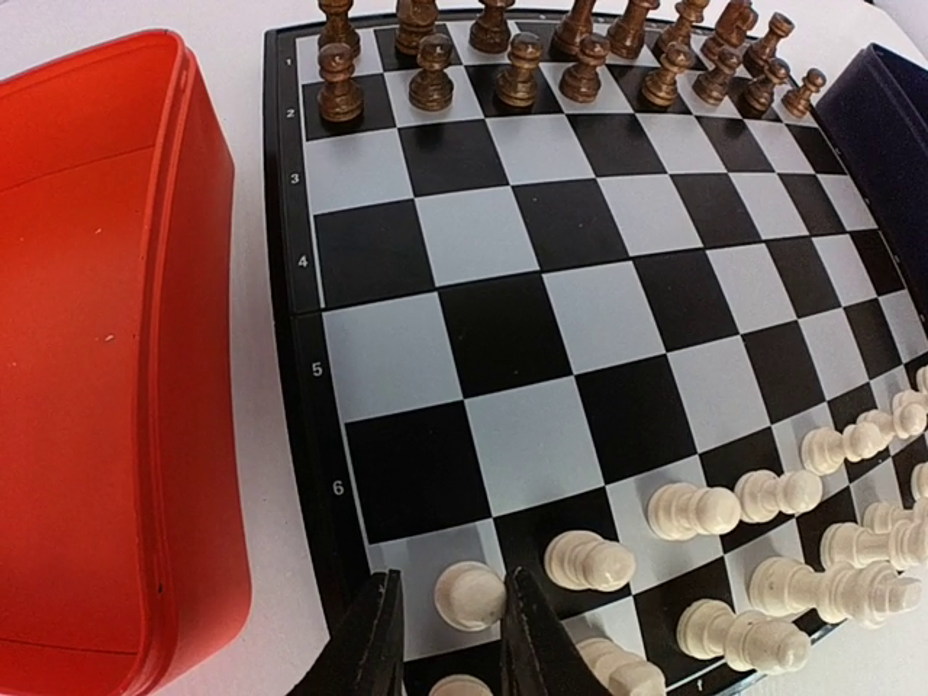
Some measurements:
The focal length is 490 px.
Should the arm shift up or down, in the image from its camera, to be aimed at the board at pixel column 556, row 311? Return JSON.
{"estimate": "up"}
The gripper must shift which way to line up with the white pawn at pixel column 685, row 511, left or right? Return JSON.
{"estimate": "right"}
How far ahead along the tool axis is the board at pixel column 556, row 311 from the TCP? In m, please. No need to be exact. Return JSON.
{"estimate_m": 0.07}
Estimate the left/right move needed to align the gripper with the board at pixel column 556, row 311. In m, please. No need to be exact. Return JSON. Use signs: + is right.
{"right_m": 0.03}
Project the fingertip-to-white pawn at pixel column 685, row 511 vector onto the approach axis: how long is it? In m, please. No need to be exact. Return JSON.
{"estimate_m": 0.02}
